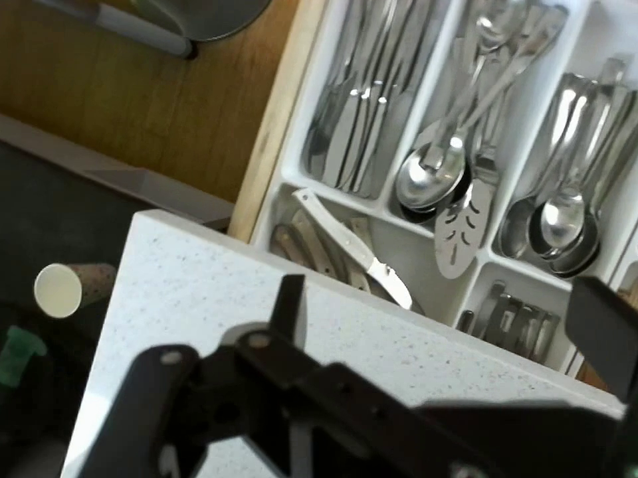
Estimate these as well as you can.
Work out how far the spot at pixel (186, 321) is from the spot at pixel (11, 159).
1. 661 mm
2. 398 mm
1. 661 mm
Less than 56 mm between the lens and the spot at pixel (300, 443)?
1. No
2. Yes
1. No
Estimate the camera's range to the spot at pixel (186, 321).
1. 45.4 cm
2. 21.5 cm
1. 45.4 cm
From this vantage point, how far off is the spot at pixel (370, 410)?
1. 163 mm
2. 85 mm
2. 85 mm
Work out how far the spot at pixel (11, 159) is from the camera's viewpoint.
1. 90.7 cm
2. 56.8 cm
1. 90.7 cm
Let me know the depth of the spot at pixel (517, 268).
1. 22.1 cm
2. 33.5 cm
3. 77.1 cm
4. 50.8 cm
4. 50.8 cm
